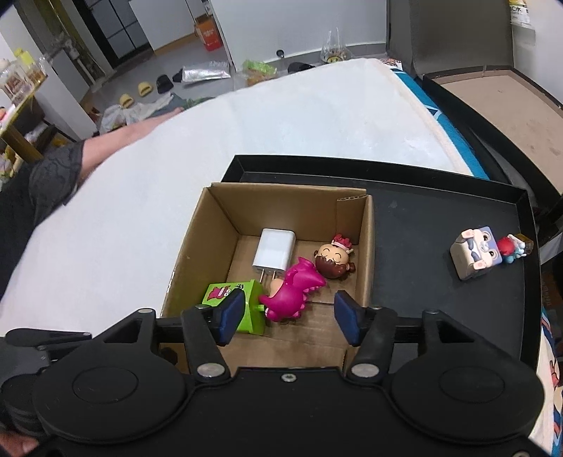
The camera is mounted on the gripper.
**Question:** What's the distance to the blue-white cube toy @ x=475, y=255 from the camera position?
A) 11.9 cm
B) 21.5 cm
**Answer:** B) 21.5 cm

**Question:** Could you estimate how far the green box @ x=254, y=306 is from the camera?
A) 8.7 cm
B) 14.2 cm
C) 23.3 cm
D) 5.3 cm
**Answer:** C) 23.3 cm

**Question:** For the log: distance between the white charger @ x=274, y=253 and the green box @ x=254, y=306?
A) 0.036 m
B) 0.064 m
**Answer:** B) 0.064 m

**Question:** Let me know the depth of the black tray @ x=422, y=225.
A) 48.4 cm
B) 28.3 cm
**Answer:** B) 28.3 cm

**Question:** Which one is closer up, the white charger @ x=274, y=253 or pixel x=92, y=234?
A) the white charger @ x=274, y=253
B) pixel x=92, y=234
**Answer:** A) the white charger @ x=274, y=253

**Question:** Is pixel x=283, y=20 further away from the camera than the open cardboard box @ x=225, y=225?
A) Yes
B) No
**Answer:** A) Yes

